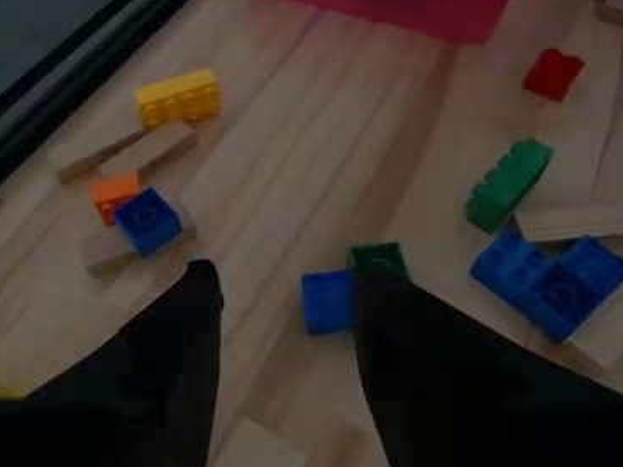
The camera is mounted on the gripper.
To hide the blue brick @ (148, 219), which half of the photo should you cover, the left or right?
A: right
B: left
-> B
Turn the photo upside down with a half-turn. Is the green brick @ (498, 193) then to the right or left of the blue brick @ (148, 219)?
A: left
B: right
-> A
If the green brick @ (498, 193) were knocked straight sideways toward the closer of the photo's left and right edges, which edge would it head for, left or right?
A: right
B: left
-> A
